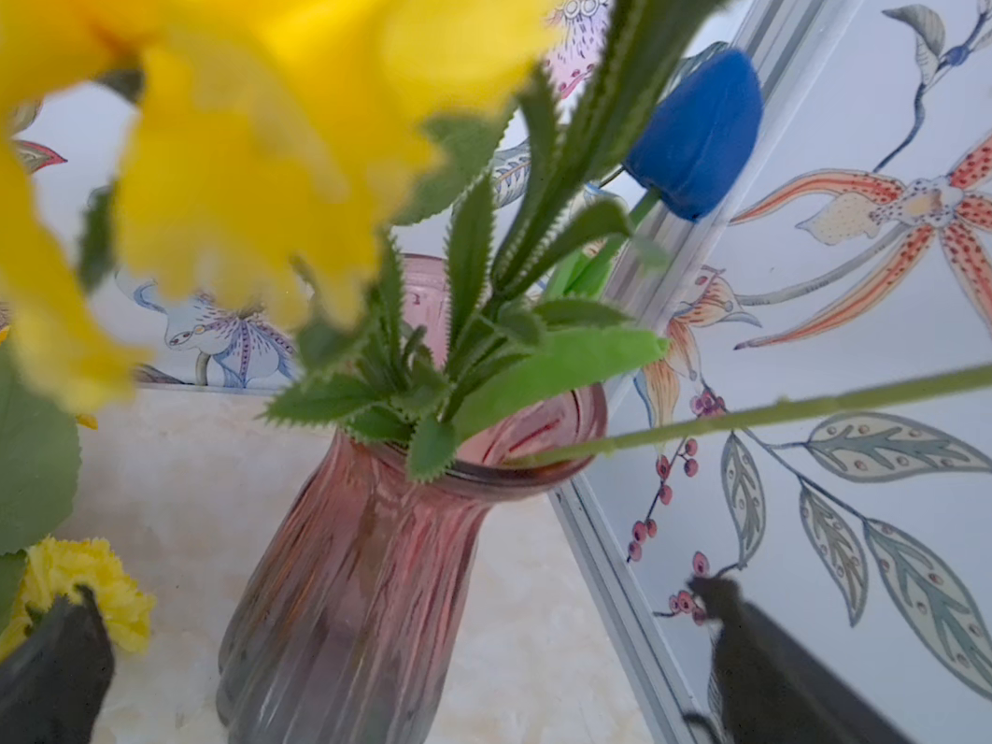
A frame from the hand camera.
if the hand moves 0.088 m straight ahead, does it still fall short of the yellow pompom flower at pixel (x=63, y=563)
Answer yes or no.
Yes.
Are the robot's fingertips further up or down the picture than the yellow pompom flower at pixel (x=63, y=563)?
Down.
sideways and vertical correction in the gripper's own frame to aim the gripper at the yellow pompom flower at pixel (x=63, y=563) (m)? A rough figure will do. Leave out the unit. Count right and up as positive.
[-0.15, -0.13]
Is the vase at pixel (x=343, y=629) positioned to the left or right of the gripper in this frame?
left
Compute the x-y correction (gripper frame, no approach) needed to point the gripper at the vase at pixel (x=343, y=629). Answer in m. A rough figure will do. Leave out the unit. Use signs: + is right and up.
[-0.03, -0.13]
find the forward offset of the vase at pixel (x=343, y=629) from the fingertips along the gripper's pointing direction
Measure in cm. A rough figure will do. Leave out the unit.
10
